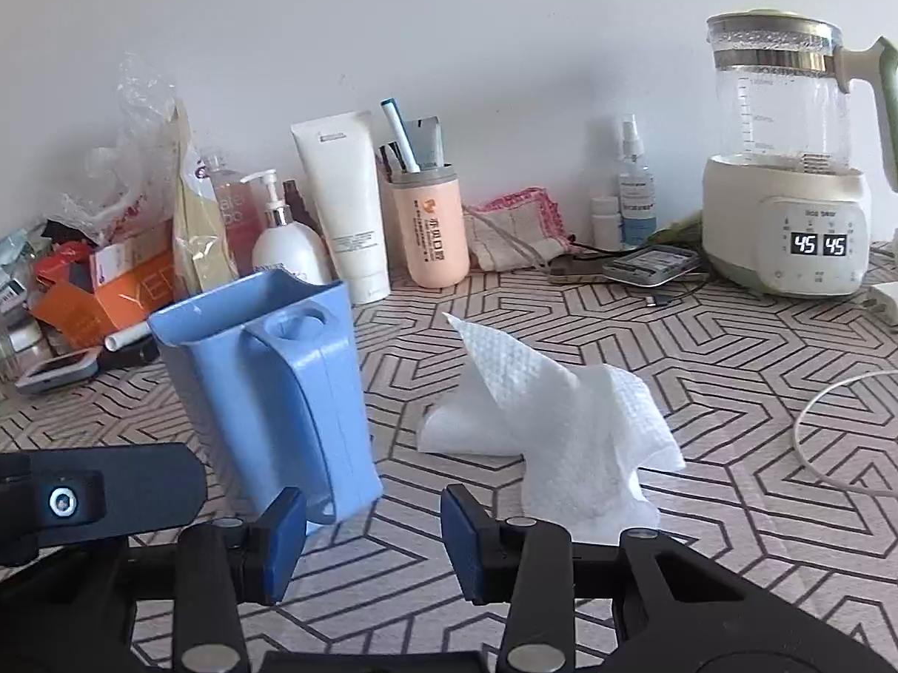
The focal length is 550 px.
Input: What's the as-the-crow-flies distance from the container at (428,200) to the white tube at (333,146)?
(a) 15.0 centimetres (b) 10.1 centimetres
Output: b
Input: How wide does the container at (428,200) measure?
(a) 3.5 centimetres (b) 6.0 centimetres
Output: b
Input: Find the depth of the white tube at (333,146).
(a) 79.5 centimetres (b) 17.0 centimetres (c) 47.5 centimetres (d) 28.4 centimetres
Output: c
